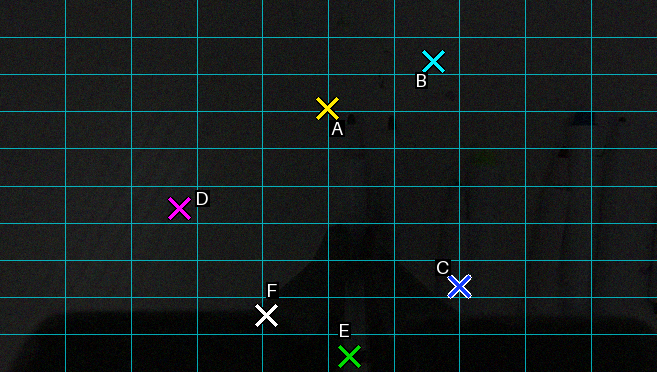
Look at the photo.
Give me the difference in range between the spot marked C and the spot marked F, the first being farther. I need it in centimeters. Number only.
11.4

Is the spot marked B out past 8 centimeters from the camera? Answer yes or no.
yes

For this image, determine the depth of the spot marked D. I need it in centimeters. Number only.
15.0

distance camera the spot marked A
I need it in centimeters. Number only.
15.3

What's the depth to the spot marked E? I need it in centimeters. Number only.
15.2

